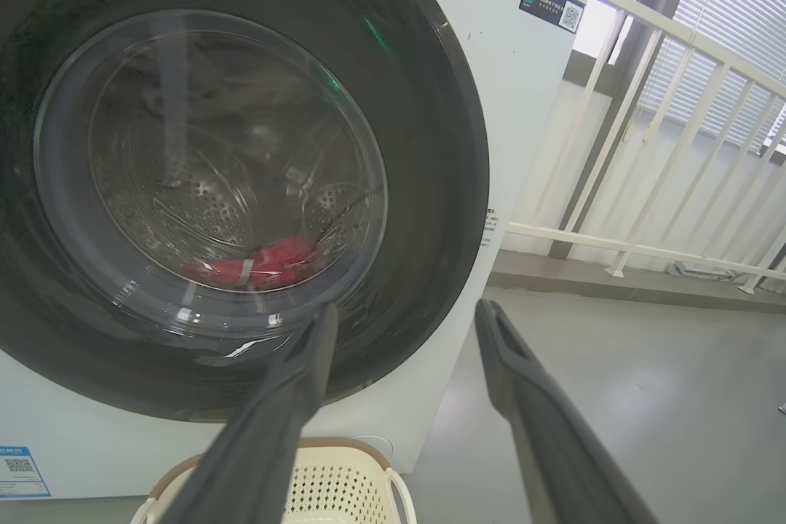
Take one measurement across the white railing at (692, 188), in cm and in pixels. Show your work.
Real span ≈ 87.5 cm
Endpoints: (663, 258), (747, 62)
Apparent span = √((747 − 663)² + (258 − 62)²) = 213 px
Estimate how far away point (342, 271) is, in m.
0.42
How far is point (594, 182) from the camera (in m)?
1.49
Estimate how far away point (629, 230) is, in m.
1.64
